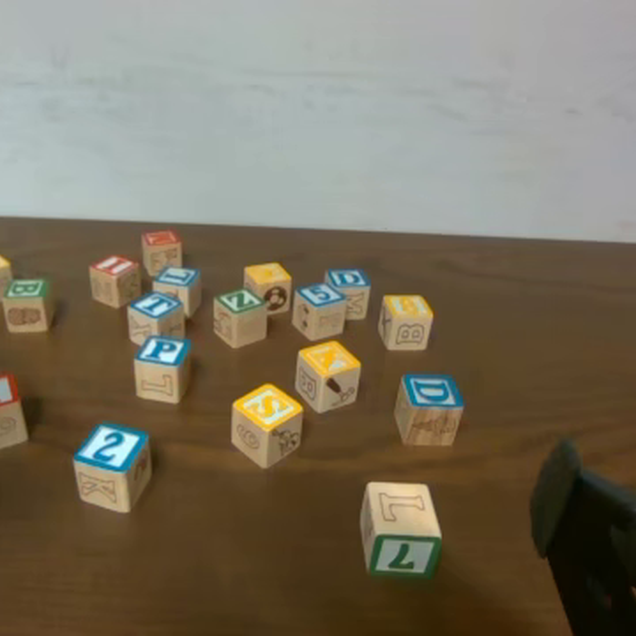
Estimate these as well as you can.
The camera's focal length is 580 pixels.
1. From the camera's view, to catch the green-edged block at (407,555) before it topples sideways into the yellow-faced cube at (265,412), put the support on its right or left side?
Left
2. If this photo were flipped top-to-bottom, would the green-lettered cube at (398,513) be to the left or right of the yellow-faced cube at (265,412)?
Right
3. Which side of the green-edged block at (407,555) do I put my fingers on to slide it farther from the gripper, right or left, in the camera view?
Left
